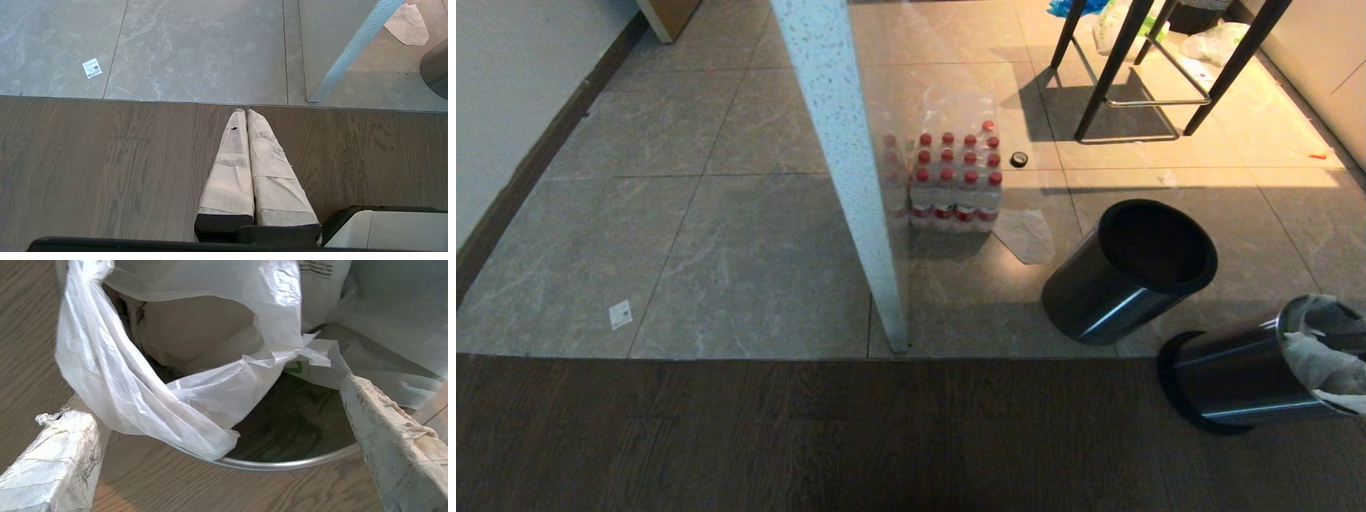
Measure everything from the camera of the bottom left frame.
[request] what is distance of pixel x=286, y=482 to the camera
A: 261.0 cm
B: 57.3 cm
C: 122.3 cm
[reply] B
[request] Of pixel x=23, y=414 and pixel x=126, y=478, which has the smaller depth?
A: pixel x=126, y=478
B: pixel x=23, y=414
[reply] B
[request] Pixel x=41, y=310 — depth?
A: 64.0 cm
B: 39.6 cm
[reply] B
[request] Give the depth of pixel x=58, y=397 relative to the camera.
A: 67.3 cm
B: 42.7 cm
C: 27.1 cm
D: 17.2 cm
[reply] B
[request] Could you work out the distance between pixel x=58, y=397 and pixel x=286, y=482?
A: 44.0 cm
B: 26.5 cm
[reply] A
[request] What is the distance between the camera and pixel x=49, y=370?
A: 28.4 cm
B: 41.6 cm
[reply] B
